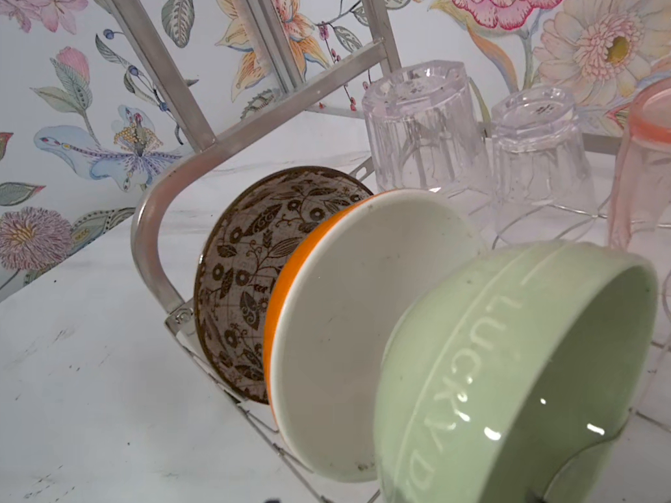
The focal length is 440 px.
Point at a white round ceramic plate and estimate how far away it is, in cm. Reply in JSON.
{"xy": [401, 238], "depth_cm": 18.0}
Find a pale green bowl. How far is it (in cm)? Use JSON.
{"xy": [514, 360], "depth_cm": 9.9}
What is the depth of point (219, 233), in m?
0.21
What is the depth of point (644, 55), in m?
0.39
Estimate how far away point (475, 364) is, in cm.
10.3
